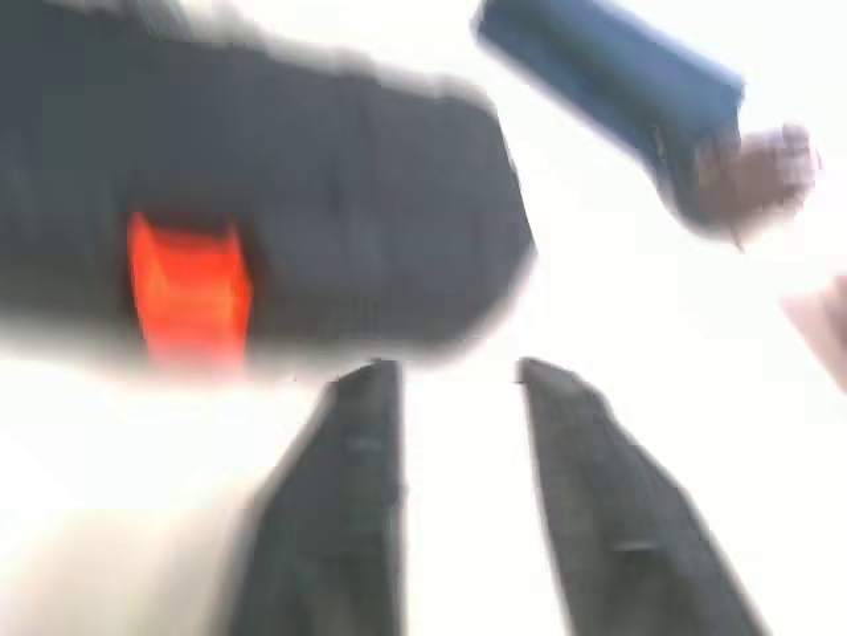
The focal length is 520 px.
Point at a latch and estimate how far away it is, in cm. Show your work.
Pixel: (187, 285)
Opposite edges: (178, 360), (193, 232)
Size in the image = √((193 - 178)² + (360 - 232)²) = 129 px
Actual size ≈ 4.1 cm
Depth = focal length · actual size / size in the image = 520 · 4.1 / 129 = 16.5 cm
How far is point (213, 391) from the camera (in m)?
0.174
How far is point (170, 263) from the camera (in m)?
0.151
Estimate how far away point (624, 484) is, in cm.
6.6
